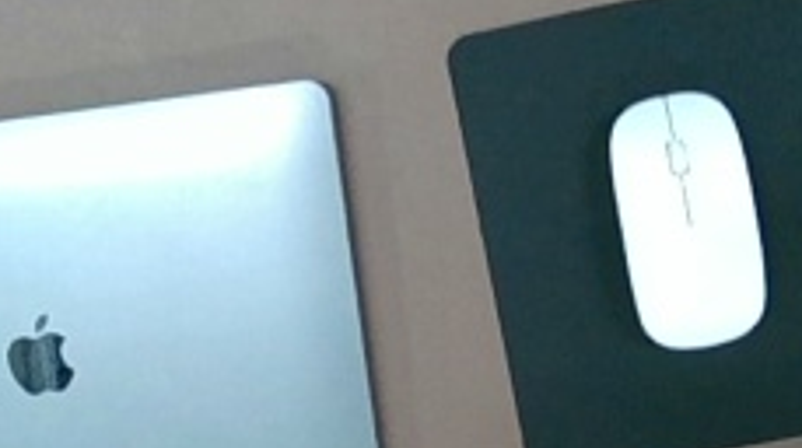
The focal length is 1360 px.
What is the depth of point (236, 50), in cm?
61.4
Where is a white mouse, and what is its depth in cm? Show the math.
Pixel: (677, 148)
Opposite edges: (664, 95), (712, 346)
Size in pixels = sqrt((712 - 664)^2 + (346 - 95)^2) = 256 px
True size ≈ 11.1 cm
Distance from the camera = focal length * true size / size in pixels = 1360 * 11.1 / 256 = 59.0 cm
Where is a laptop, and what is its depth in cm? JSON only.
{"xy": [40, 341], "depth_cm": 63.2}
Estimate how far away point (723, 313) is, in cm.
59.5
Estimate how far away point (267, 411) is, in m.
0.632
